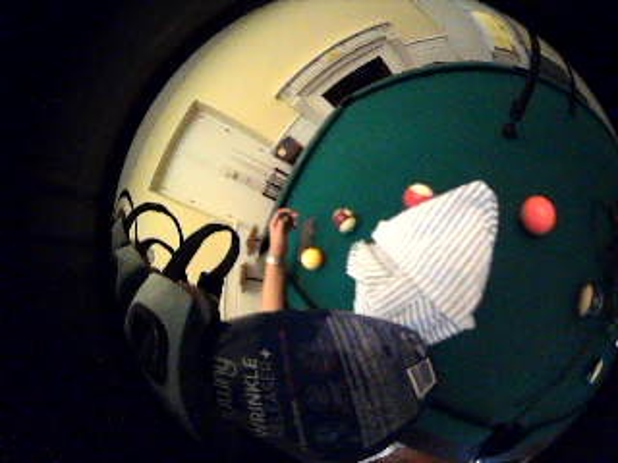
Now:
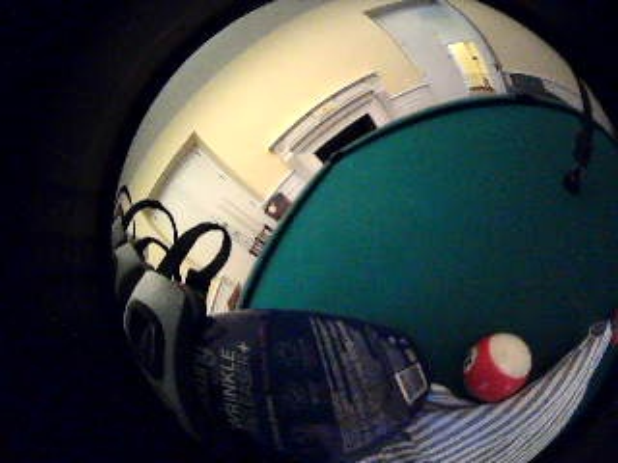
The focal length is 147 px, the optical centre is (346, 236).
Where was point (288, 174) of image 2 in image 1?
[296, 117]
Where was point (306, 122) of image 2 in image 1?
[312, 67]
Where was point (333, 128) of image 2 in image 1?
[342, 70]
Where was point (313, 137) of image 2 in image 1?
[322, 80]
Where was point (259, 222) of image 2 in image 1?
[270, 166]
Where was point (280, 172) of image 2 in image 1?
[288, 117]
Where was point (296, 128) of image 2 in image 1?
[302, 73]
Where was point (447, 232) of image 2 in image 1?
[413, 153]
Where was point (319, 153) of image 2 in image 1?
[328, 95]
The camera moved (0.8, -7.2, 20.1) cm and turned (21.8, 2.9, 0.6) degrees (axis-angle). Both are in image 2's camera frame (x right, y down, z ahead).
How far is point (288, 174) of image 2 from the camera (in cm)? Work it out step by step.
Same point in image 1: (296, 117)
Lens distortion: too large to triangulate
Depth by eye ≈ 207.1 cm
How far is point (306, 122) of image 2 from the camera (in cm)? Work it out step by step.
Same point in image 1: (312, 67)
Lens distortion: too large to triangulate
Depth by eye ≈ 164.4 cm
